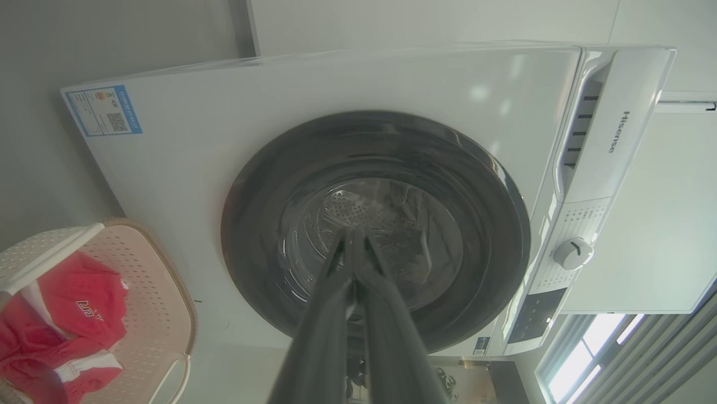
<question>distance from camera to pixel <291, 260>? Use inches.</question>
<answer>It's about 19.0 in away.</answer>
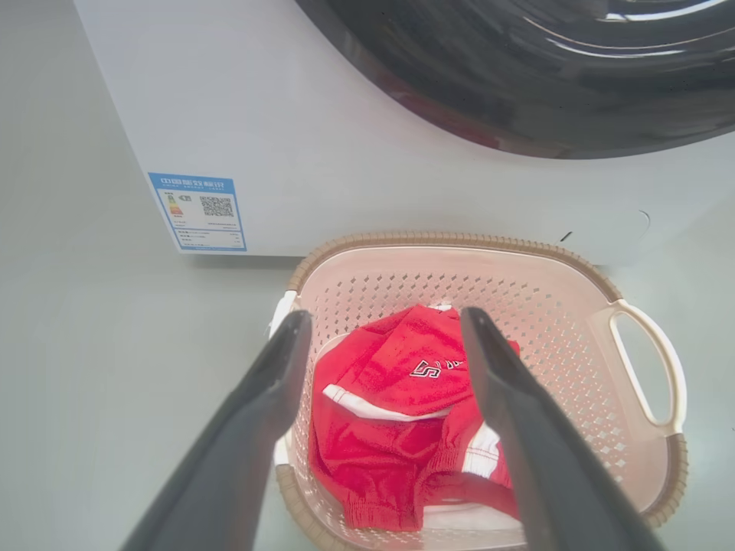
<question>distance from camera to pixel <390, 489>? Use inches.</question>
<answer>It's about 11.5 in away.</answer>
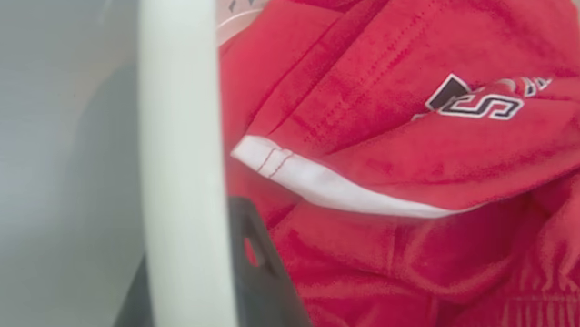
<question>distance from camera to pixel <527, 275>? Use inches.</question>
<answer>It's about 7.6 in away.</answer>
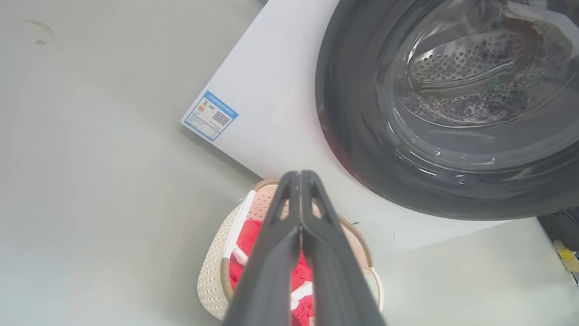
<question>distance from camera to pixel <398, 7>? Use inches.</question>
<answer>It's about 13.1 in away.</answer>
